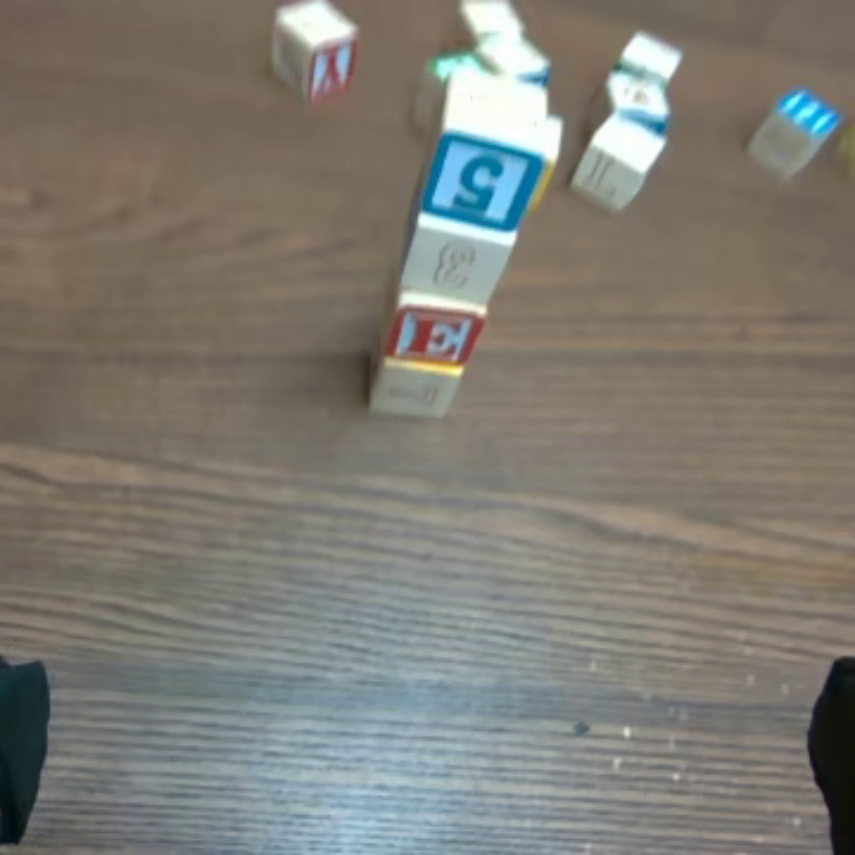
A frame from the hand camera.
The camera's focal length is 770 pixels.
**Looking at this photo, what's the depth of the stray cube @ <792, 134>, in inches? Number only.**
16.8

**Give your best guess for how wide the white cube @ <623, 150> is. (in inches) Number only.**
1.2

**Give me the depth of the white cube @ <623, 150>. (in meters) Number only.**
0.372

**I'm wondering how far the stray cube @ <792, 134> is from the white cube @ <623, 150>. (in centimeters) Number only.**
12.6

